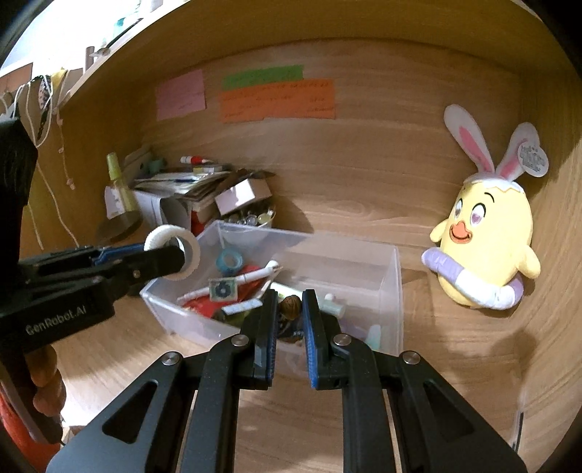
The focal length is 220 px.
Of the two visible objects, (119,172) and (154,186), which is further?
(154,186)

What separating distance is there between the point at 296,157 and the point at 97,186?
1.422 ft

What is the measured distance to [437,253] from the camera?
0.240m

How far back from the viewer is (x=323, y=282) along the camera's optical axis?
31.6cm

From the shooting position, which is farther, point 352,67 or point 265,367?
point 352,67

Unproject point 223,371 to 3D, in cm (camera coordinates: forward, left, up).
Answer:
(6.2, 2.1, -4.2)

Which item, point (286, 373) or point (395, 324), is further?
point (286, 373)

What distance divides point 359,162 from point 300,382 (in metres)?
0.316

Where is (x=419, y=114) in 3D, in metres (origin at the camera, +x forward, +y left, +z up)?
(0.249, -0.194, 0.188)

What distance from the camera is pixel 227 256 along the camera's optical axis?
0.329 metres

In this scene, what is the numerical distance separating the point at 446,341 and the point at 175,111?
61.1 centimetres

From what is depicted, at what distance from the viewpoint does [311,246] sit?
292 millimetres

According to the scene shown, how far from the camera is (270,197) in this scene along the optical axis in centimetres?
40.6

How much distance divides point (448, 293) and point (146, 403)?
0.325 m

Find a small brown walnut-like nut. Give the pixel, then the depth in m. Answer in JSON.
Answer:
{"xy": [291, 306], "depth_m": 0.119}

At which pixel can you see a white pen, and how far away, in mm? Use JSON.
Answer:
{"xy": [254, 276], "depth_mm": 285}

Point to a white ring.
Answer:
[193, 253]

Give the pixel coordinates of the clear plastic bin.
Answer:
(393, 291)

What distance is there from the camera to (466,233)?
208mm

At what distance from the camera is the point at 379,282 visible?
11.25 inches

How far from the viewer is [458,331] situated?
21.1cm
